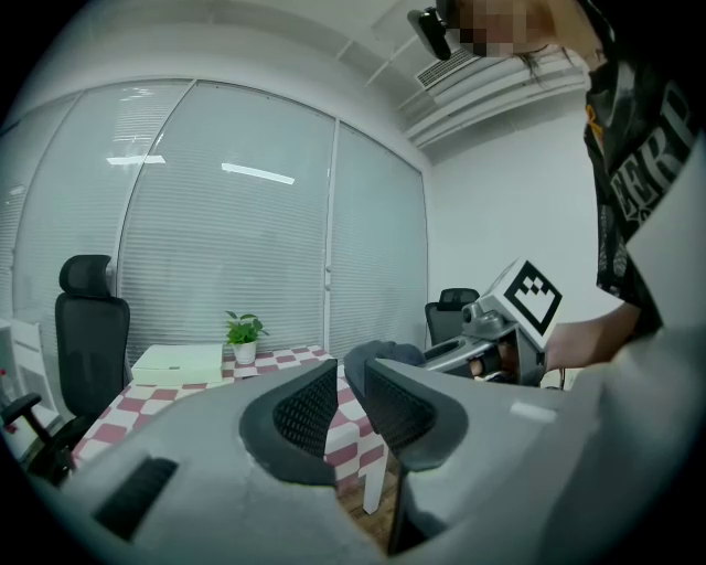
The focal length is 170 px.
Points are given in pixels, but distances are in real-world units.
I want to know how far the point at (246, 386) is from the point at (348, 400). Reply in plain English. That's roughly 47.1 centimetres.
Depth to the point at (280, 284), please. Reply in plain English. It's roughly 81.8 centimetres from the lens.
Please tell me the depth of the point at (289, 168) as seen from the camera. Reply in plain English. 82.8 centimetres or so.
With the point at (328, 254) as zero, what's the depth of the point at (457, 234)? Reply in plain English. 40.9 centimetres behind.
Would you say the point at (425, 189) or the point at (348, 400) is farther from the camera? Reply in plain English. The point at (425, 189) is the farther one.
